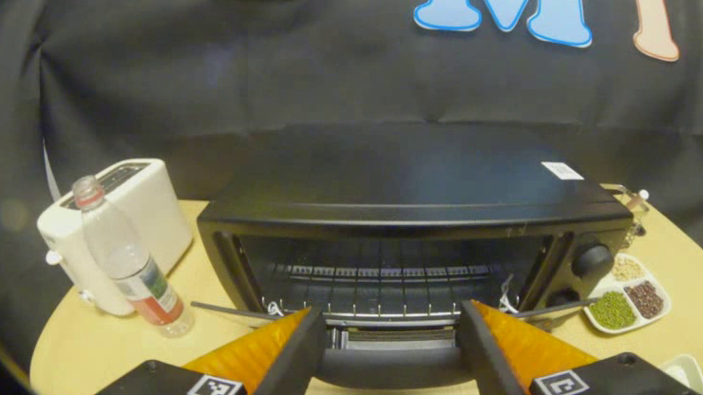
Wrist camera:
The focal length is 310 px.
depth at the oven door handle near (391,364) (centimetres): 14.1
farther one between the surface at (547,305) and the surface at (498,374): surface at (547,305)
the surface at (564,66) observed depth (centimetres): 39.8
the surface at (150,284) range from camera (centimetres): 26.6
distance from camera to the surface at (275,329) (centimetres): 12.5
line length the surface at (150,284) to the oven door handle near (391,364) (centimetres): 27.1
